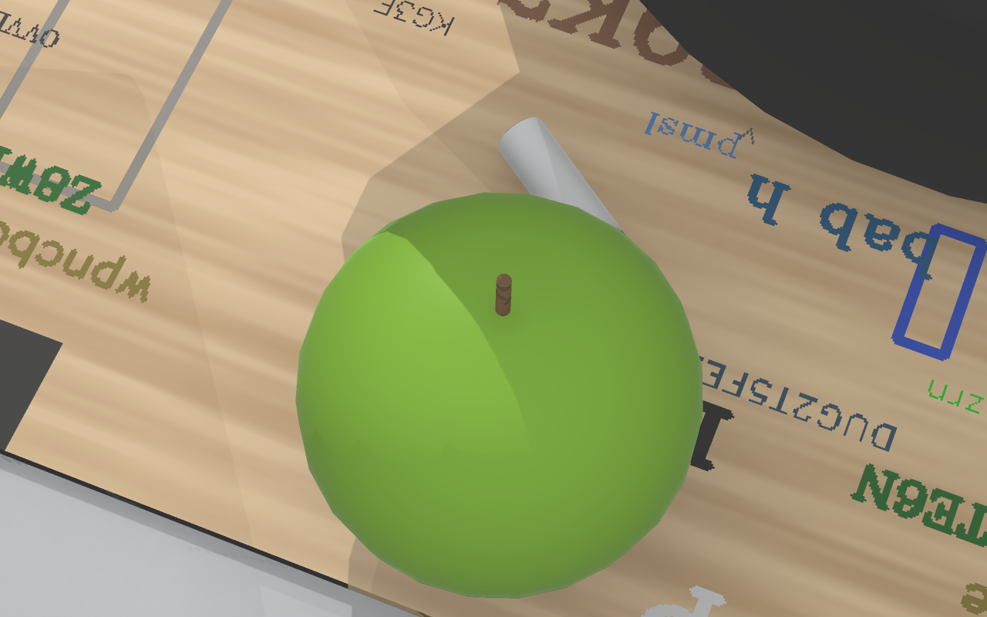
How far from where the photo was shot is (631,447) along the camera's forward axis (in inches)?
15.07

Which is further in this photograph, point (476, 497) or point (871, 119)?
point (871, 119)

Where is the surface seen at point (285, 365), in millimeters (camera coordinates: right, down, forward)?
(-40, 11, 448)

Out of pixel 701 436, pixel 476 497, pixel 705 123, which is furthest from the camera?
pixel 705 123

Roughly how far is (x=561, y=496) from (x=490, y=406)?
0.019 m

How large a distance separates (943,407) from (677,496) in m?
0.055

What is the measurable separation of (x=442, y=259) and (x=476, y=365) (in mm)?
21

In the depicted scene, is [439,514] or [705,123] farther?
[705,123]

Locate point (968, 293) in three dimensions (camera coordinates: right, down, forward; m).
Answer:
(0.094, -0.003, 0.458)

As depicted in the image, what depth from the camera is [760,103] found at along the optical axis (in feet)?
1.508

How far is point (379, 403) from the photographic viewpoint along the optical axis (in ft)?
1.249

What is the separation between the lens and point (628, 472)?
38.4 cm

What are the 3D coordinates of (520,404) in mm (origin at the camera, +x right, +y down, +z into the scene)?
(4, 16, 376)

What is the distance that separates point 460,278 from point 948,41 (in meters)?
0.144

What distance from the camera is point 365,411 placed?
382 mm

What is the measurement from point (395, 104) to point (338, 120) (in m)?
0.012

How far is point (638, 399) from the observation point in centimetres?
38.3

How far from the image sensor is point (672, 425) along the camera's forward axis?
1.278 feet

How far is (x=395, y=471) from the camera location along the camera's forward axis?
1.249 ft

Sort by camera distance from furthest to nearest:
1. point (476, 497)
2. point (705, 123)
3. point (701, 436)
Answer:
1. point (705, 123)
2. point (701, 436)
3. point (476, 497)

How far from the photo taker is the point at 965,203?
0.467 metres

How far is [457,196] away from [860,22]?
0.090 meters
